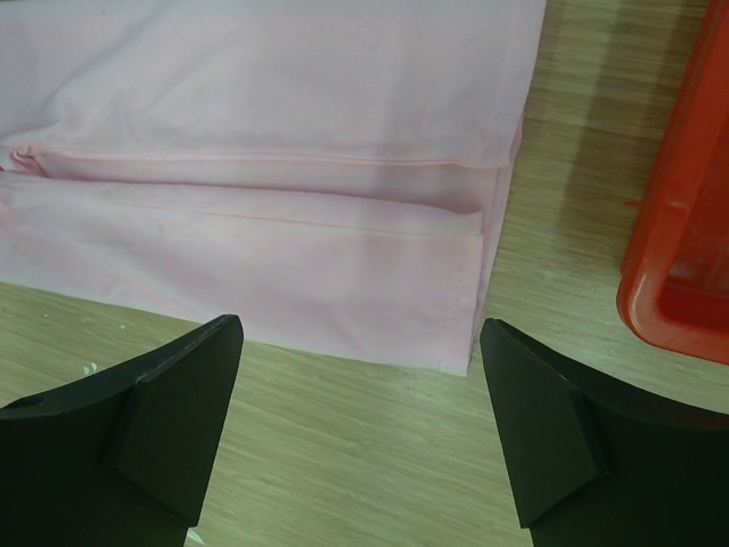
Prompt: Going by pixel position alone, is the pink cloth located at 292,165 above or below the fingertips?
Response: above

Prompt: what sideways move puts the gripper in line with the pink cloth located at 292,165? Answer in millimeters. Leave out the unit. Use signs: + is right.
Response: -48

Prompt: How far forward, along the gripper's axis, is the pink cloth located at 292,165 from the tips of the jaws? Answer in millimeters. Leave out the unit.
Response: 168

